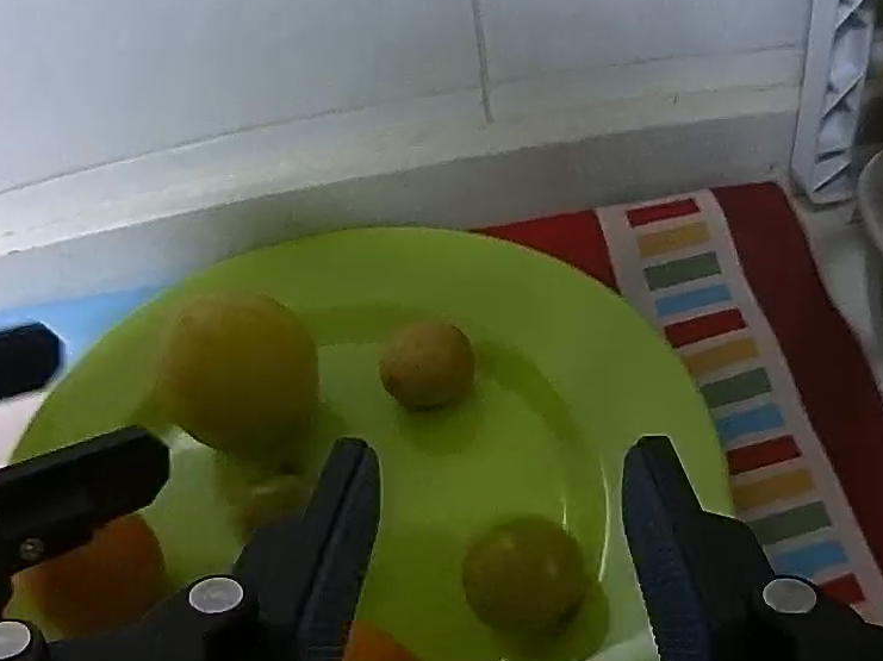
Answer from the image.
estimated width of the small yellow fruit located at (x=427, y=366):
3 centimetres.
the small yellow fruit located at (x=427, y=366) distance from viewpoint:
21 centimetres.
